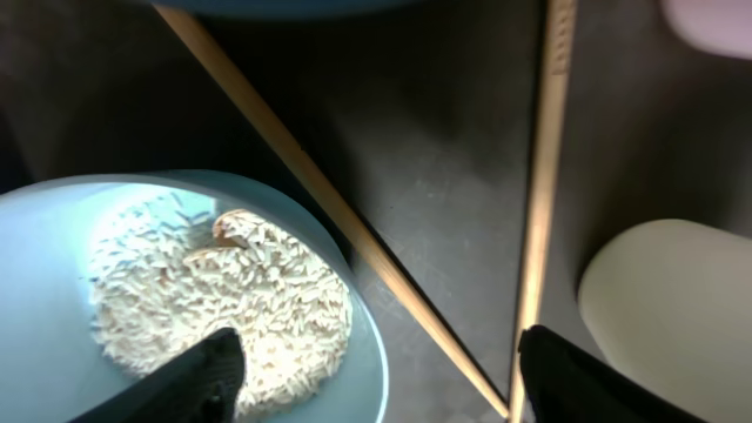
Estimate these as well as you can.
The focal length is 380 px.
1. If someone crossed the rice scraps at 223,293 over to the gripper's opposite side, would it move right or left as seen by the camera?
right
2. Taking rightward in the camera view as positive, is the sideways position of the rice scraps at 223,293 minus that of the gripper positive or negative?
negative
